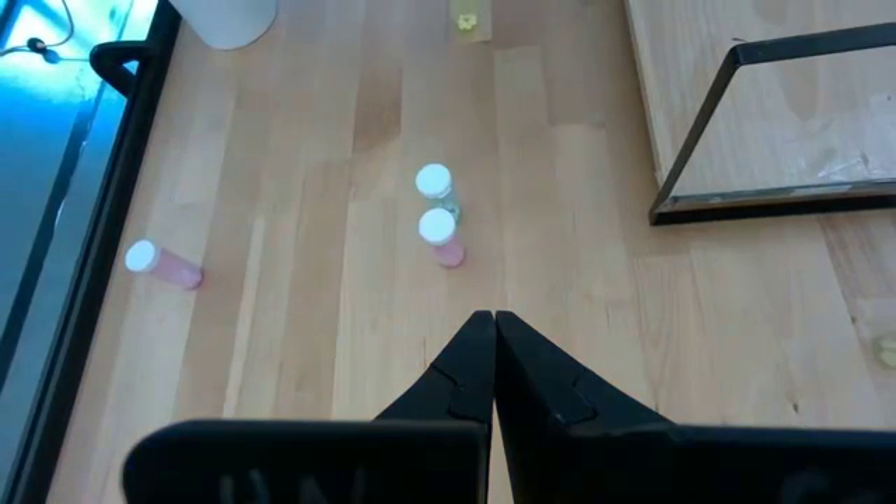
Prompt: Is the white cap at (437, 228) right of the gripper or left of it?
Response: left

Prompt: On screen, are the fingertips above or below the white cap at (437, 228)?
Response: below

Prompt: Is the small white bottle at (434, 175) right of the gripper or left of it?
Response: left

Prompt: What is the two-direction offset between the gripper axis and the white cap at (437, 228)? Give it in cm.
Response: 2.1 centimeters left, then 3.6 centimeters down

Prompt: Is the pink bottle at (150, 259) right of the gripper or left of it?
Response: left

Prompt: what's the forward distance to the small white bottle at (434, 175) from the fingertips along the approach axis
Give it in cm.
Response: 24.2 centimeters

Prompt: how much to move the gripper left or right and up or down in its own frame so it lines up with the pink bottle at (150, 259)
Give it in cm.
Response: 25.2 centimeters left, then 6.9 centimeters down

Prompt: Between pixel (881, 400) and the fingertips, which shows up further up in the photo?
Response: the fingertips

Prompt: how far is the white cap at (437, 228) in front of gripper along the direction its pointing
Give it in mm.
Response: 214 millimeters

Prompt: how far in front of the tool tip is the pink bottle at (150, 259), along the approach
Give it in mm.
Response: 239 millimeters

